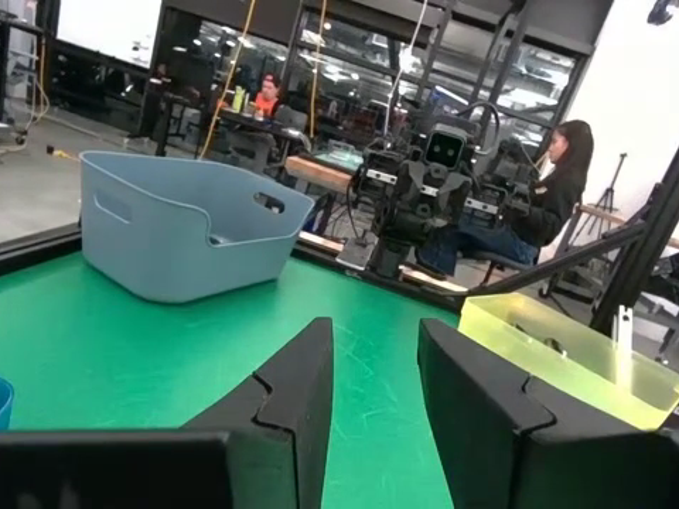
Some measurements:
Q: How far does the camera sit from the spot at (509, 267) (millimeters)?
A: It's 2465 mm away.
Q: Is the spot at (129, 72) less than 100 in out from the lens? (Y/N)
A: N
